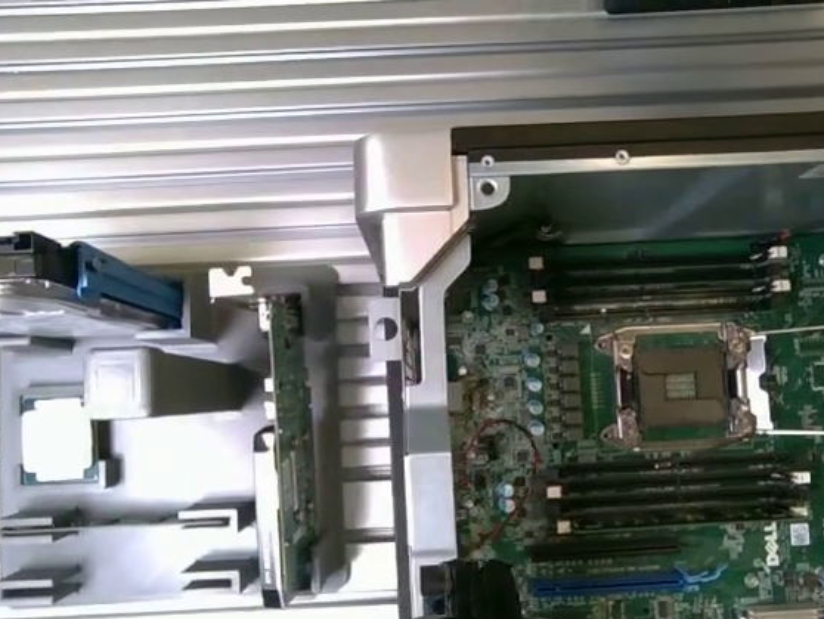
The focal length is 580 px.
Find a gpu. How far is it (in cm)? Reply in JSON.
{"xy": [291, 442], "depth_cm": 31.1}
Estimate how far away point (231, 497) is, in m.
0.368
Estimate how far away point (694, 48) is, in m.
0.393
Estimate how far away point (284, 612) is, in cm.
36.6
